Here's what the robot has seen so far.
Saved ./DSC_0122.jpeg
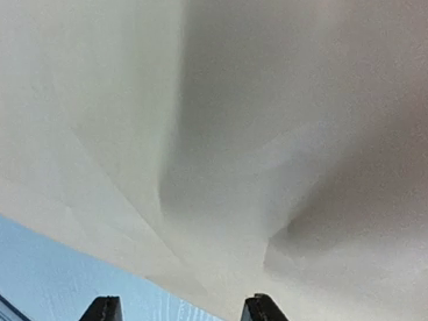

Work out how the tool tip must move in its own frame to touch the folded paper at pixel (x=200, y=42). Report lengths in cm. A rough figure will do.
0cm right, then 5cm up, then 6cm forward.

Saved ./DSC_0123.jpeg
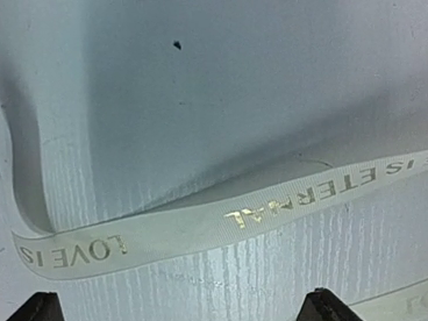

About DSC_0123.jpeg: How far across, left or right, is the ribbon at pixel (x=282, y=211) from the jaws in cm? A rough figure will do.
4cm right.

